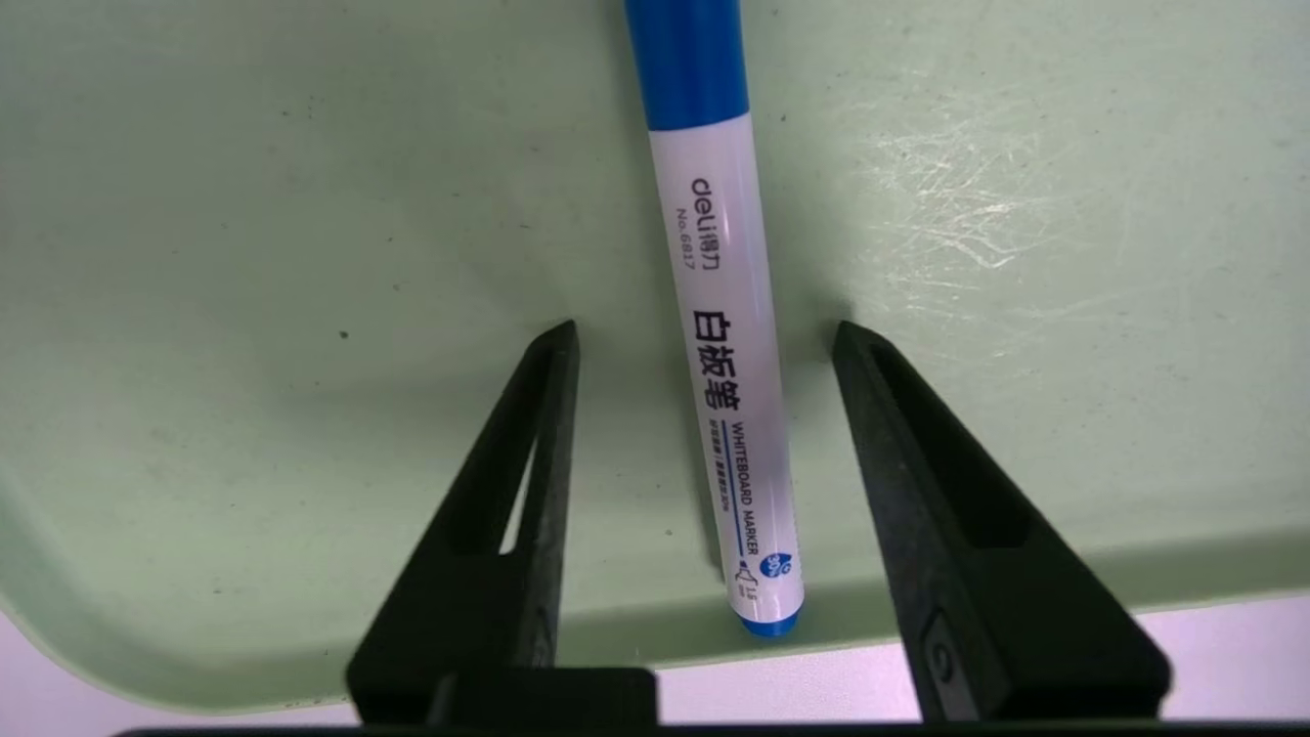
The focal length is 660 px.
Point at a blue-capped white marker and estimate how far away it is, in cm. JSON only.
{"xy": [711, 54], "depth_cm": 8.4}
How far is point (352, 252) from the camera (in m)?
0.111
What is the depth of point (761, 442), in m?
0.114
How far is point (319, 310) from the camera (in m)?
0.117
